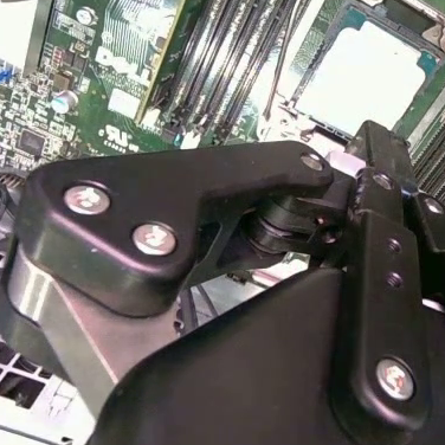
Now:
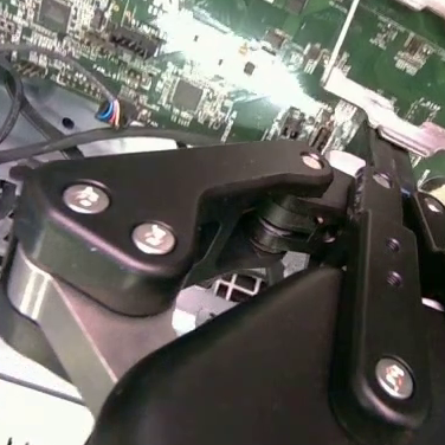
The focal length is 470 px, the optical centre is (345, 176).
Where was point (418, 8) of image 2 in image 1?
hidden
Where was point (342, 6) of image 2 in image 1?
hidden
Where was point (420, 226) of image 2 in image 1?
on the gripper
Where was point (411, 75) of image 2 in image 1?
hidden
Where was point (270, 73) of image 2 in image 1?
hidden
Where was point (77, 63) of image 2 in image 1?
hidden
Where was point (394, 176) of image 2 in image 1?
on the gripper
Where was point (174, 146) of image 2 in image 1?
hidden
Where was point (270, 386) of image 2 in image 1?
on the gripper
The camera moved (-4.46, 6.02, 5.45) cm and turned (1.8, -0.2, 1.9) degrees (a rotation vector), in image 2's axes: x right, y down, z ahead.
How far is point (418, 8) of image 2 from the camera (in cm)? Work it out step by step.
In image 1: hidden, so can't triangulate
Depth by eye ≈ 17.6 cm
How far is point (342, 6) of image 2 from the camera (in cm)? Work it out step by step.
In image 1: hidden, so can't triangulate
Depth by eye ≈ 18.3 cm
